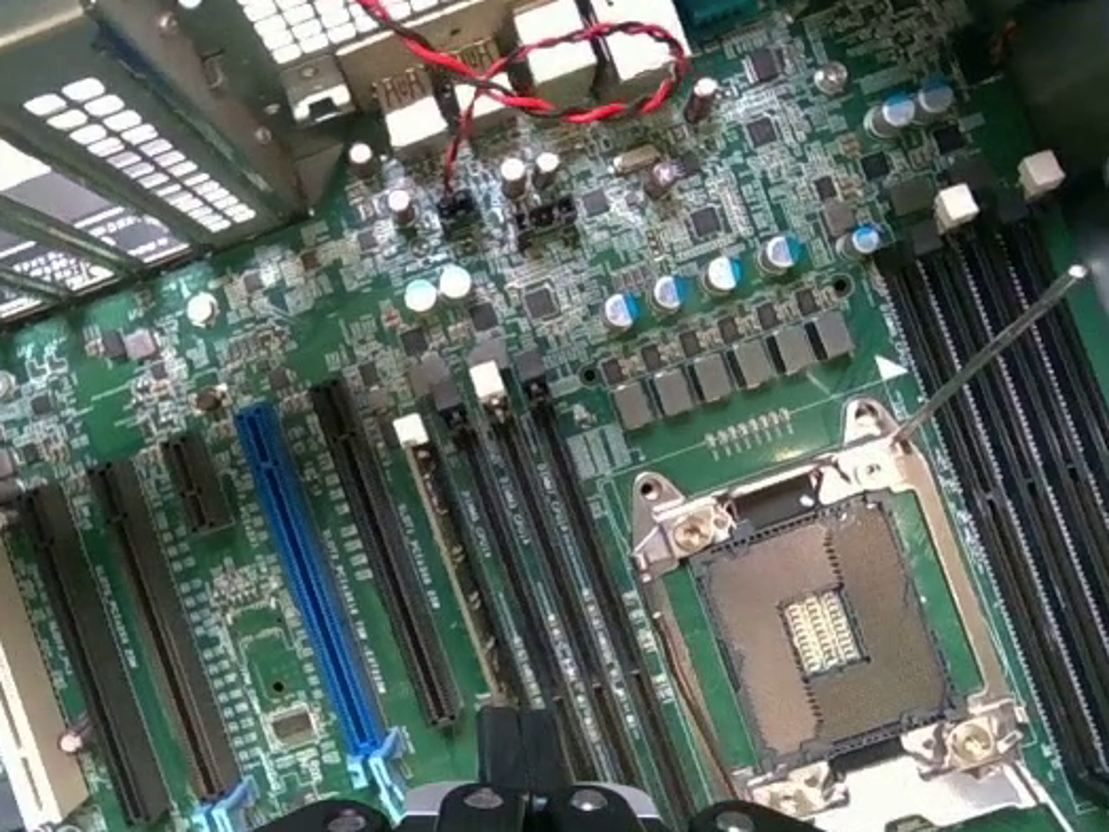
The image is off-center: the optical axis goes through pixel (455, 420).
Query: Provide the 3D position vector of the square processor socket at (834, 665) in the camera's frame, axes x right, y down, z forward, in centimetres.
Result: (9.5, 6.1, 20.7)
